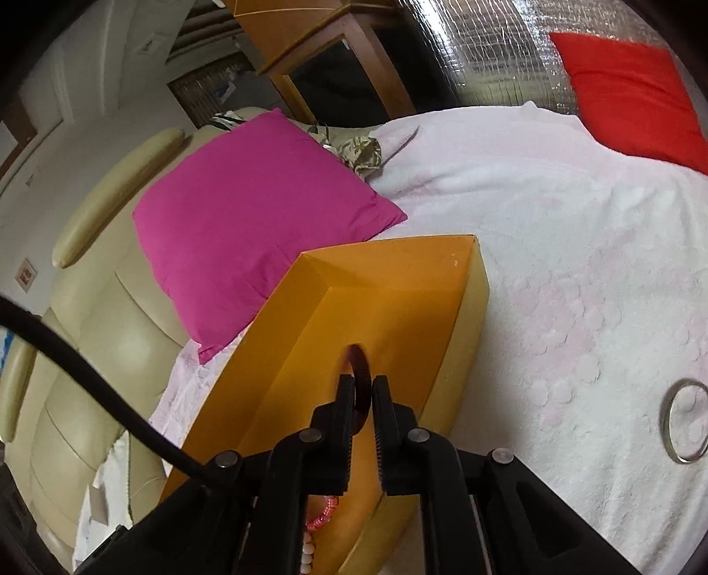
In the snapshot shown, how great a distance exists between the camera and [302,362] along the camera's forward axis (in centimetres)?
28.1

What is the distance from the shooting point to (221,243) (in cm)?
34.0

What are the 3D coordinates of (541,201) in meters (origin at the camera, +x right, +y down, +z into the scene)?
(0.236, -0.142, 0.271)

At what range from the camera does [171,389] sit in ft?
1.319

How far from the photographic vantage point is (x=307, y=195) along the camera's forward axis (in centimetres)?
36.4

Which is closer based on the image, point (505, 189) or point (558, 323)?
point (558, 323)

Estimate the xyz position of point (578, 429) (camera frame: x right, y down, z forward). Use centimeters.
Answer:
(14.3, 7.7, 12.1)

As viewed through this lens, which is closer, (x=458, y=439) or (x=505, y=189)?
(x=458, y=439)

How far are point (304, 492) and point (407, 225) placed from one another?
371mm

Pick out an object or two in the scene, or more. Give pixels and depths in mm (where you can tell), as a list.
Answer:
- silver bangle (686, 420)
- orange box (398, 274): 262 mm
- dark red hair tie (361, 376)
- red cushion (633, 84)
- pale pink bedspread (575, 266): 192 mm

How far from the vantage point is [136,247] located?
0.433 metres

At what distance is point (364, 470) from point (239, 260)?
0.983ft

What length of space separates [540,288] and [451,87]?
0.811 meters

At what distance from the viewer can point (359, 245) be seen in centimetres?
25.4

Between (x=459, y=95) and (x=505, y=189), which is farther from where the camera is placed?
(x=459, y=95)

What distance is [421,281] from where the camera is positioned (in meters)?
0.253

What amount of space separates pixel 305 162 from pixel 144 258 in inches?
14.78

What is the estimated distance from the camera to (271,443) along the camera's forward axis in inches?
9.02
